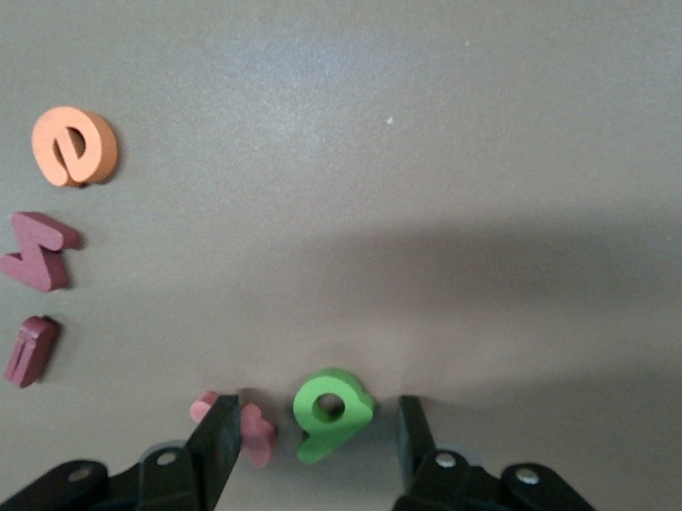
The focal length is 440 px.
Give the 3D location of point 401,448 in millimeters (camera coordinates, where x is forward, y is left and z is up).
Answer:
(146, -20, -65)

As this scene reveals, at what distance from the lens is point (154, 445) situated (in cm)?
17.0

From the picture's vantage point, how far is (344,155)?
142 millimetres

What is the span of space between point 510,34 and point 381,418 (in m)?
0.131

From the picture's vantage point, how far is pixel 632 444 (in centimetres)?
14.3

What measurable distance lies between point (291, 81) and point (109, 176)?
0.072 metres

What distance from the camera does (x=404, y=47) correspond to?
13.4 cm

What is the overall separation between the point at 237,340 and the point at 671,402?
0.147 m

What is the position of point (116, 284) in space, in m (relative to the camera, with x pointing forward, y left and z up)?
(0.161, 0.082, -0.011)

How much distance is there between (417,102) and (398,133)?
0.035ft

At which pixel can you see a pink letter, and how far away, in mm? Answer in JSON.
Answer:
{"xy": [254, 433], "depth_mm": 156}

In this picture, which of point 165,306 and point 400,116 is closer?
point 400,116

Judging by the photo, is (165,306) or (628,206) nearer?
(628,206)

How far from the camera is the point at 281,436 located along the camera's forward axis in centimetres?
16.2

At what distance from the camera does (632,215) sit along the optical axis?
13.2 cm

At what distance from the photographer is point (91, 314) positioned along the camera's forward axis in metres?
0.165

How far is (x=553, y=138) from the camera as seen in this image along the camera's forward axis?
0.433 feet
